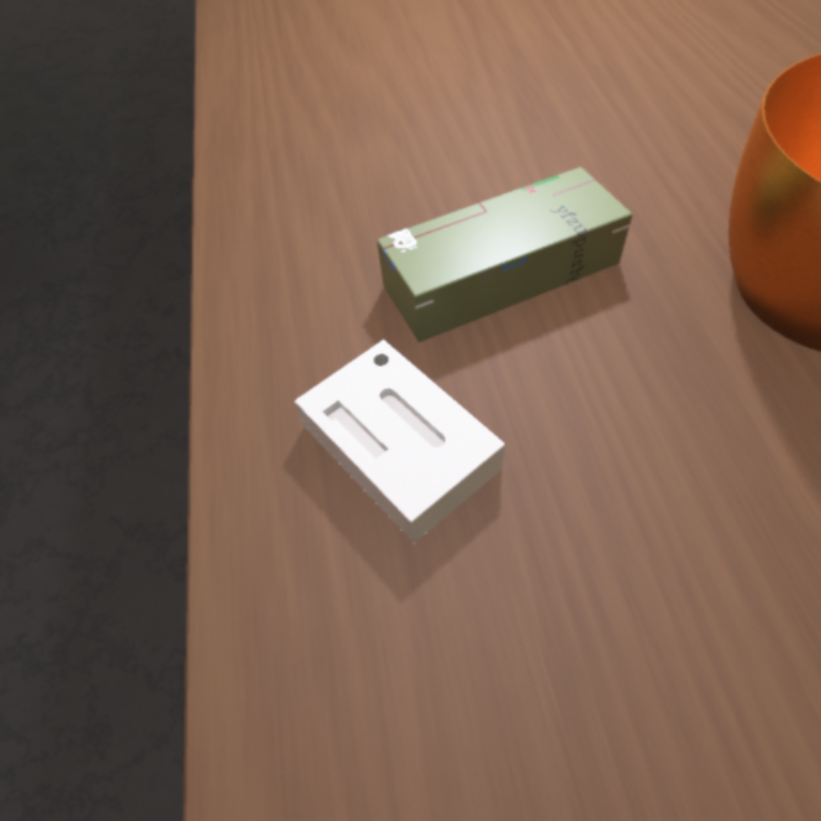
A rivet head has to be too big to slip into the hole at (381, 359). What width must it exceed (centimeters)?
1.0
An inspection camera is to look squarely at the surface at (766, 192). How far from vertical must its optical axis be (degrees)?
88
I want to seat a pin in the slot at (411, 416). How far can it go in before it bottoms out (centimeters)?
0.8
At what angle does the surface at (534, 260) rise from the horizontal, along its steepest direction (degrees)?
89
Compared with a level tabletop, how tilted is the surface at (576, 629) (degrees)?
0
